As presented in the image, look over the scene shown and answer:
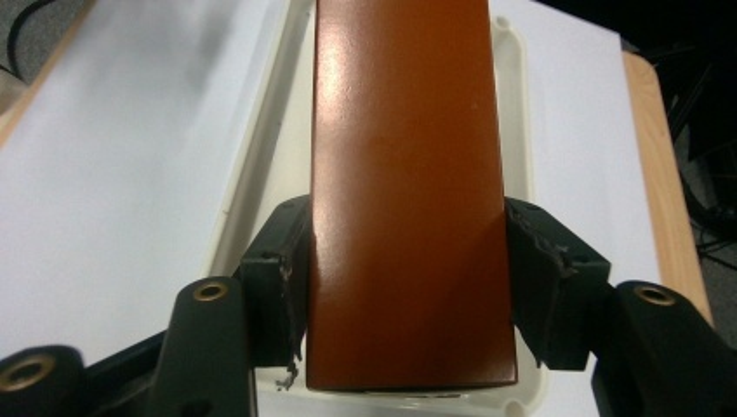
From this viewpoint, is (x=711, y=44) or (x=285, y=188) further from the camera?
(x=711, y=44)

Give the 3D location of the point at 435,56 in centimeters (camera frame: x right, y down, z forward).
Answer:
(1.6, -3.7, 9.1)

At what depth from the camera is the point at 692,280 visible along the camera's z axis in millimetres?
360

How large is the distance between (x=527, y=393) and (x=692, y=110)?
4.317 ft

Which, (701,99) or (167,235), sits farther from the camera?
(701,99)

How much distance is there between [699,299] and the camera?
35.5 centimetres

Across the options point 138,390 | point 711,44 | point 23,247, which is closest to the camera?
point 138,390

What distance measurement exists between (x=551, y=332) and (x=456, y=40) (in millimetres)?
69

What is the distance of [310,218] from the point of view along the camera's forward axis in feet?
0.27

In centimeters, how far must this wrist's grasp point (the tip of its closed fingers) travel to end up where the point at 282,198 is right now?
16.4

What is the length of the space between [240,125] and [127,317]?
0.14 meters

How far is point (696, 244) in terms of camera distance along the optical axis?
119.9cm

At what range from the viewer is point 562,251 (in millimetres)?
67

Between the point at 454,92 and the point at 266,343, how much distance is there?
0.223 ft

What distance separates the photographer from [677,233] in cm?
37.4

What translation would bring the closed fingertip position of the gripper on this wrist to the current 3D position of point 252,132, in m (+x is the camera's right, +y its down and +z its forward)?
(-0.081, -0.054, 0.124)

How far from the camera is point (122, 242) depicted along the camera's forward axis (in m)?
0.23

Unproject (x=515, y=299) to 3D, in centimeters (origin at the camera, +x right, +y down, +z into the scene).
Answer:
(3.2, 2.0, 8.1)

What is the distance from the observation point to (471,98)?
0.09 m

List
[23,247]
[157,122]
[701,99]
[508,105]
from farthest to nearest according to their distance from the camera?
1. [701,99]
2. [508,105]
3. [157,122]
4. [23,247]

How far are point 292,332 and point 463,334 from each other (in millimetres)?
34

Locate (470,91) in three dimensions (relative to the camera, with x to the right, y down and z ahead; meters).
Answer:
(0.024, -0.028, 0.089)

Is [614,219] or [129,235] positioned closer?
[129,235]

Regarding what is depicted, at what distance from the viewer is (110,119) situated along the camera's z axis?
0.828ft

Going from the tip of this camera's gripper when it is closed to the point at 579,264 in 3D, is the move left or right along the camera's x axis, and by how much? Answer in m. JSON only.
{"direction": "right", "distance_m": 0.027}

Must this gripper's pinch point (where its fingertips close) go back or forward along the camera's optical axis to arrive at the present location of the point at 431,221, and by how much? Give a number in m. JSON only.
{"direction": "back", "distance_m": 0.030}

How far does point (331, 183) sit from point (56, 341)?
0.700ft
